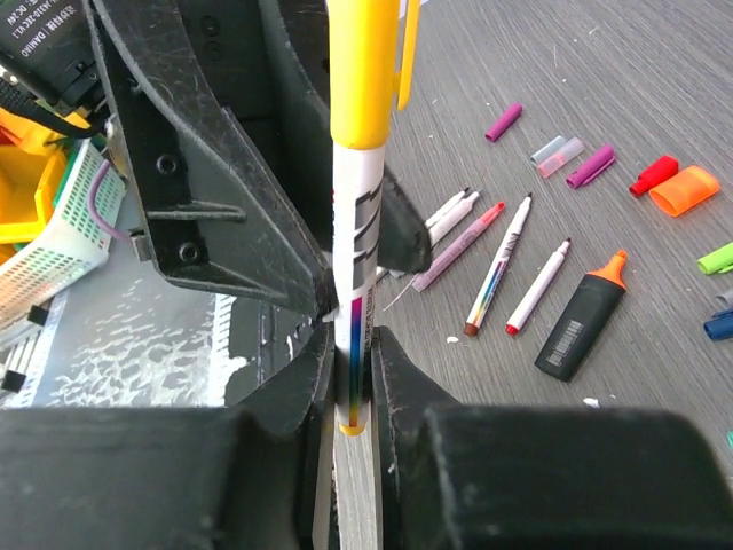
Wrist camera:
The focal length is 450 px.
The range from the camera to the orange cap at (685, 189) is thirty centimetres.
Measured from the camera, the blue cap at (718, 329) is twenty-six centimetres away.
